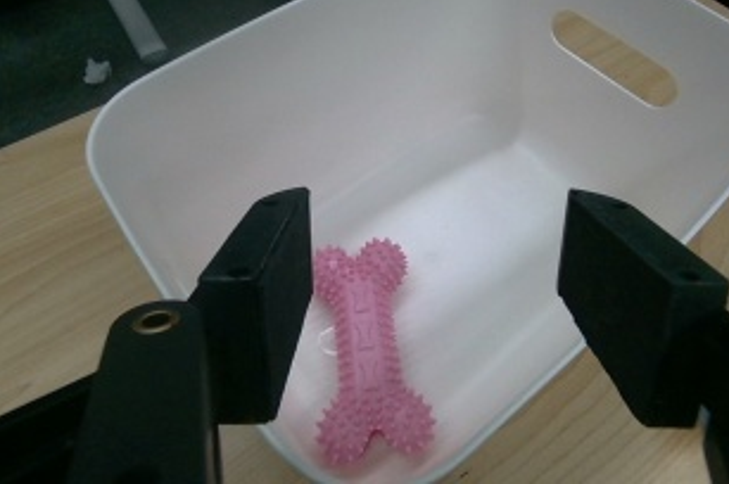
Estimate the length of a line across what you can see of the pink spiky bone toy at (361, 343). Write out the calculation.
Actual span ≈ 10.1 cm
Edge pixels: (348, 251), (376, 441)
Span in pixels = sqrt((376 - 348)^2 + (441 - 251)^2) = 192 px
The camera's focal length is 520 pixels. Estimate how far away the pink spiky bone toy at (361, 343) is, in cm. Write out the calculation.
Depth = focal length * actual span / span in pixels = 520 * 10.1 / 192 = 27.4 cm
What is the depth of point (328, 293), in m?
0.286
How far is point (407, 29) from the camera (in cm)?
29.8
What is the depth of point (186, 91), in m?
0.225
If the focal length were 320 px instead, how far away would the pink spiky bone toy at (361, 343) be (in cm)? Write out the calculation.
Depth = focal length * actual span / span in pixels = 320 * 10.1 / 192 = 16.8 cm
